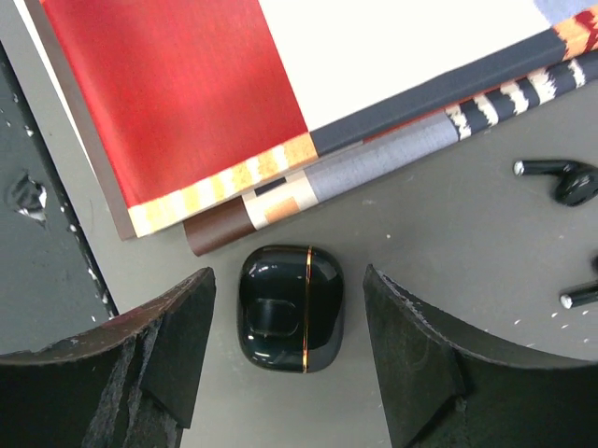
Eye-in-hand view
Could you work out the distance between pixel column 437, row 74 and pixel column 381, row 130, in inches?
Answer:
1.2in
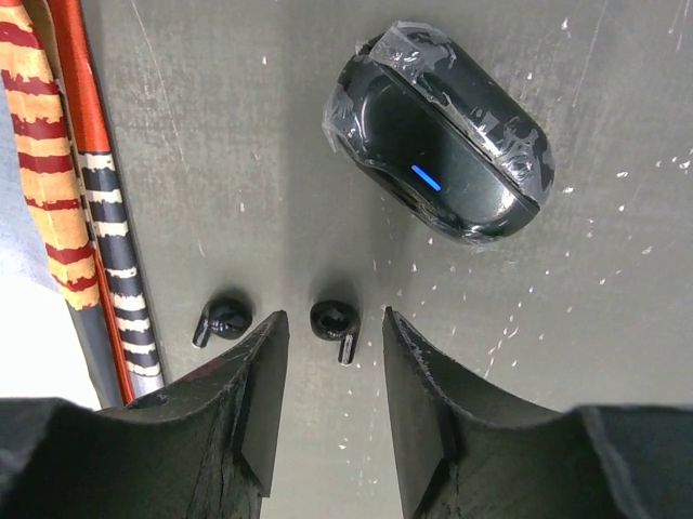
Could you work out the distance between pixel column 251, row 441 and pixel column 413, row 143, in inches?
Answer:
3.1in
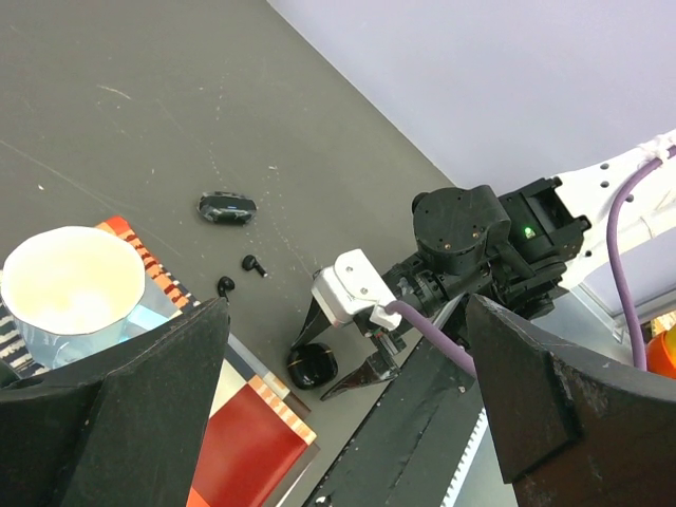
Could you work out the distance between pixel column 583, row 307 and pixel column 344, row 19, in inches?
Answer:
28.9in
